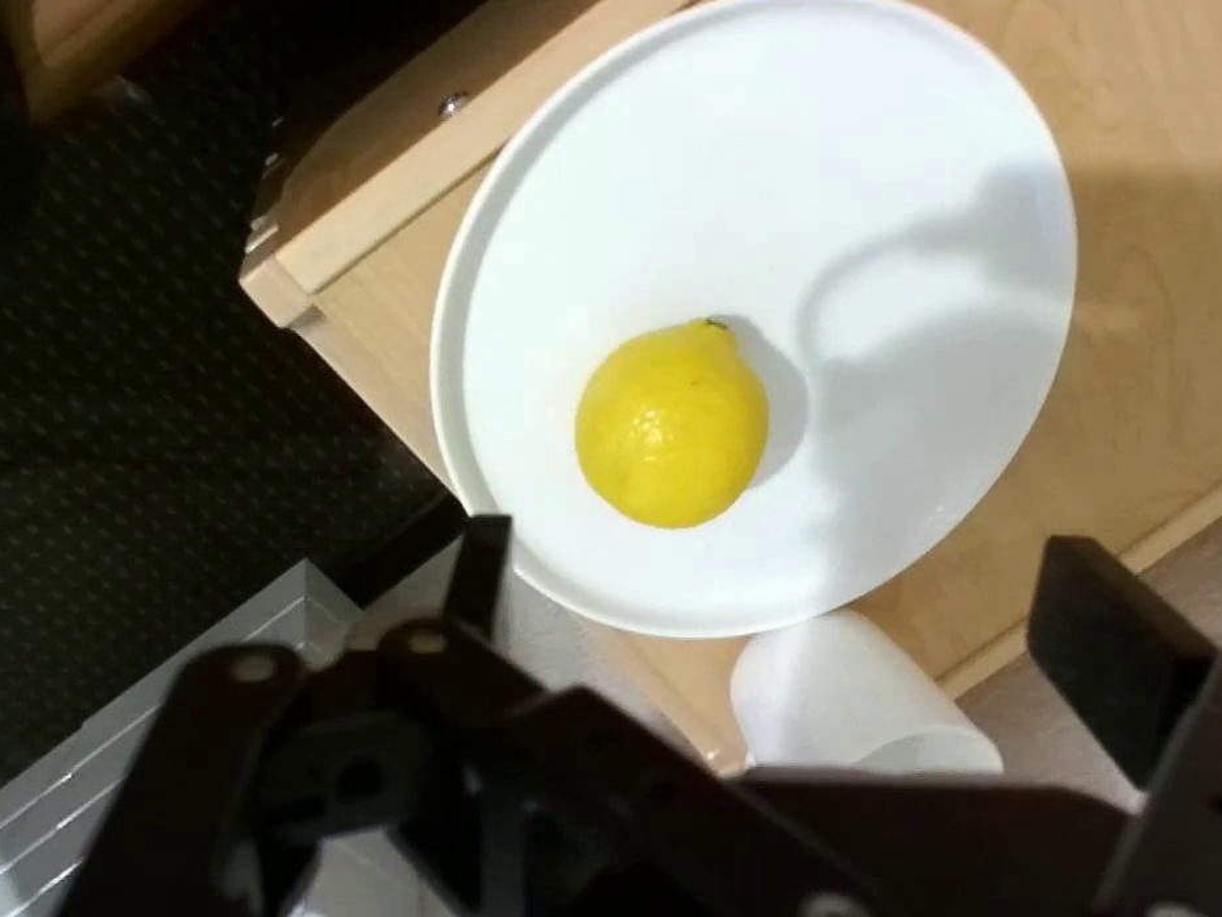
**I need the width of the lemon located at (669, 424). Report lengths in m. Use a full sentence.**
The span of the lemon located at (669, 424) from edge to edge is 0.070 m.

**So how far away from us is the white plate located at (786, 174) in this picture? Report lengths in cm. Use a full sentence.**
In camera coordinates, the white plate located at (786, 174) has a depth of 35.2 cm.

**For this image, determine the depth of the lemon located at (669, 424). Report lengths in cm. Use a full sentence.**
From the viewpoint of this photo, the lemon located at (669, 424) is 32.3 cm away.

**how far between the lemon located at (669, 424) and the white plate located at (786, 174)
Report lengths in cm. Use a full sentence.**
Going straight from the lemon located at (669, 424) to the white plate located at (786, 174) covers 10.6 cm.

